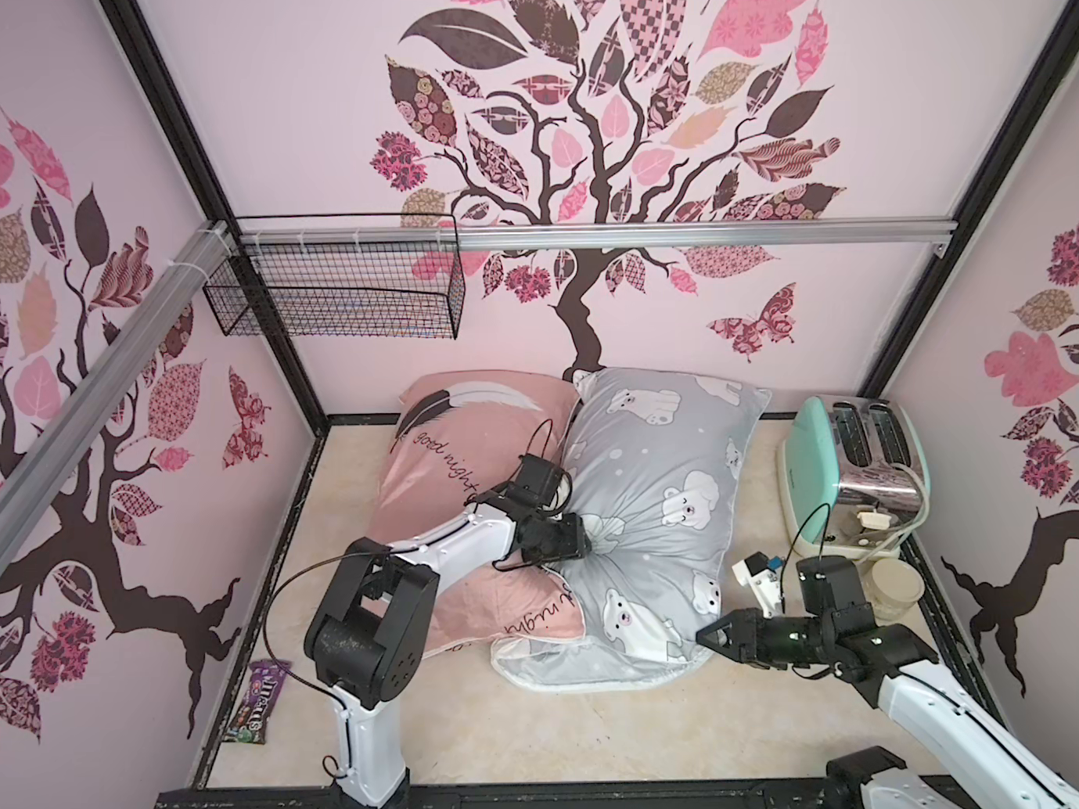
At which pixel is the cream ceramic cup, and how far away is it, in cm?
(892, 577), 91.2 cm
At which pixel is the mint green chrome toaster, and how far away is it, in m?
(859, 467), 0.895 m
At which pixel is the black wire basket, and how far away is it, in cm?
(388, 292), 81.9 cm
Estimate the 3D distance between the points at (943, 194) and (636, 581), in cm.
81.1
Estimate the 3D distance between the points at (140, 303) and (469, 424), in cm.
50.2
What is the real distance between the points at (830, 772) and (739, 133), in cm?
89.3
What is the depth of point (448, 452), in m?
0.980
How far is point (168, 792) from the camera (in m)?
0.776
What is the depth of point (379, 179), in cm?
89.2
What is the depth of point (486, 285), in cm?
105.3
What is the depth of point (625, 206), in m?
0.941
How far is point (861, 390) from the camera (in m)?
1.224
